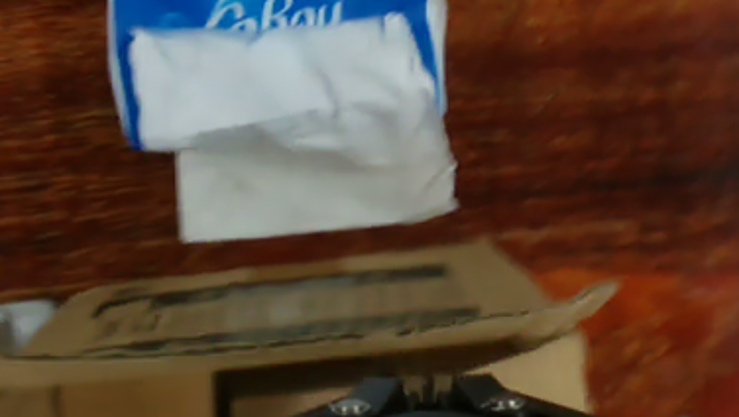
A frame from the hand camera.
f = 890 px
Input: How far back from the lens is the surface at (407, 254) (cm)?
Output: about 45.4cm
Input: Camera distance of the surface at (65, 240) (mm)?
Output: about 443mm
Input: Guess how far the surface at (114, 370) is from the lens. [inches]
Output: about 10.9in
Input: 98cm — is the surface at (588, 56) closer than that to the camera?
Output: yes
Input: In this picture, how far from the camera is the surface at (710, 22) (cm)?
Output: about 46.2cm
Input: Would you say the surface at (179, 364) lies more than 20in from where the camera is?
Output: no
